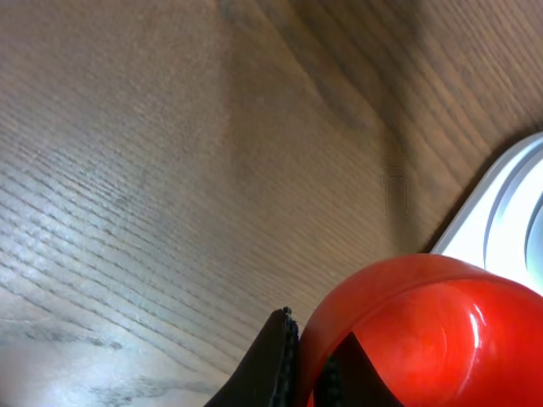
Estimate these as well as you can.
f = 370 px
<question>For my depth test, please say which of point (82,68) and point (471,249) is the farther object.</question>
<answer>point (471,249)</answer>
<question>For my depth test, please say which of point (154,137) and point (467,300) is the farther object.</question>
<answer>point (154,137)</answer>
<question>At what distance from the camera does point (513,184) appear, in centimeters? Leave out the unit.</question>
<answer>22.2</answer>
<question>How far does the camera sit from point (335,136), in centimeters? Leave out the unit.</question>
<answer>22.0</answer>
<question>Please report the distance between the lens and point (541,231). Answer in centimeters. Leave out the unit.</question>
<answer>21.1</answer>
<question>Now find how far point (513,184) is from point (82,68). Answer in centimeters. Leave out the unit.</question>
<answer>25.4</answer>
